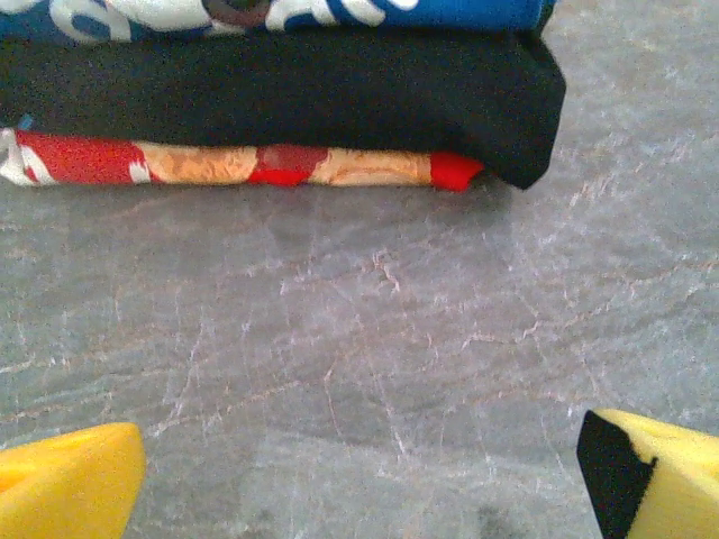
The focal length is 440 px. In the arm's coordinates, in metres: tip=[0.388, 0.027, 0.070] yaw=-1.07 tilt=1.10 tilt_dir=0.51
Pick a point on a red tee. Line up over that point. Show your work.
Red tee: at (237, 164)
Going straight down, the gripper lands at: (365, 490)
Error right in the image ≈ -0.056 m
Error up in the image ≈ 0.132 m
Image right, in the arm's axes = (cos(yaw), sin(yaw)) = (cos(-1.07), sin(-1.07)) = (0.480, -0.877)
Image up, in the arm's axes = (-sin(yaw), cos(yaw)) = (0.877, 0.480)
Move = error right × image right + error up × image up = -0.056 × (0.480, -0.877) + 0.132 × (0.877, 0.480) = (0.089, 0.112) m
Goal = tip + move = (0.388, 0.027) + (0.089, 0.112) = (0.477, 0.139) m
Length of the move = √(0.089² + 0.112²) = 0.143 m
Lined up to begin with (within 0.02 m)? 0.143 ≥ 0.02, so no
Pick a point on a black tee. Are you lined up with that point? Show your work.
Black tee: at (292, 96)
Going straight down, the gripper lands at: (365, 490)
Error right in the image ≈ -0.026 m
Error up in the image ≈ 0.130 m
Image right, in the arm's axes = (cos(yaw), sin(yaw)) = (cos(-1.07), sin(-1.07)) = (0.480, -0.877)
Image up, in the arm's axes = (-sin(yaw), cos(yaw)) = (0.877, 0.480)
Move = error right × image right + error up × image up = -0.026 × (0.480, -0.877) + 0.130 × (0.877, 0.480) = (0.102, 0.085) m
Goal = tip + move = (0.388, 0.027) + (0.102, 0.085) = (0.490, 0.112) m
Length of the move = √(0.102² + 0.085²) = 0.133 m
Lined up (within 0.02 m)? 0.133 ≥ 0.02, so no
